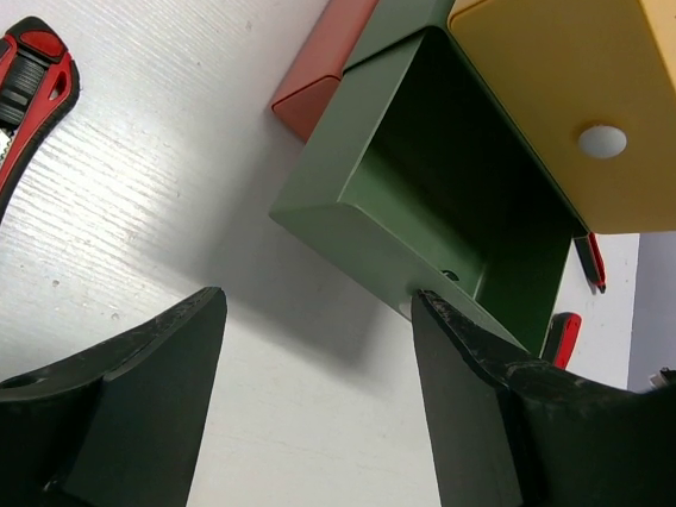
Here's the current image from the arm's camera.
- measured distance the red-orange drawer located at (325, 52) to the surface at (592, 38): 149 millimetres
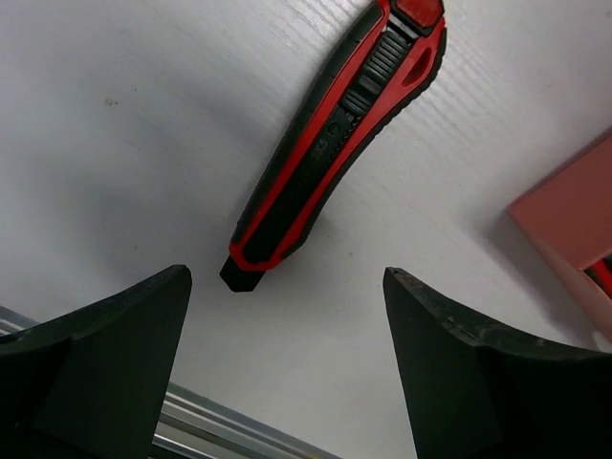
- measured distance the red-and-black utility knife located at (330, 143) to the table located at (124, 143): 94 millimetres
